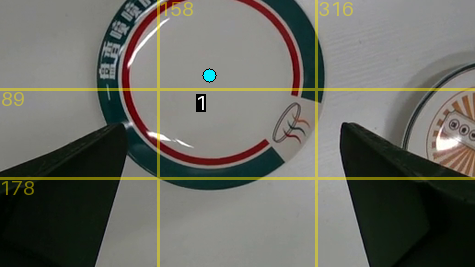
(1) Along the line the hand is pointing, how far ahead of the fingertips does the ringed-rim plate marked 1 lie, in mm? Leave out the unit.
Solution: 133
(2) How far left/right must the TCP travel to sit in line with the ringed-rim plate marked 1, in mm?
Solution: 25 left
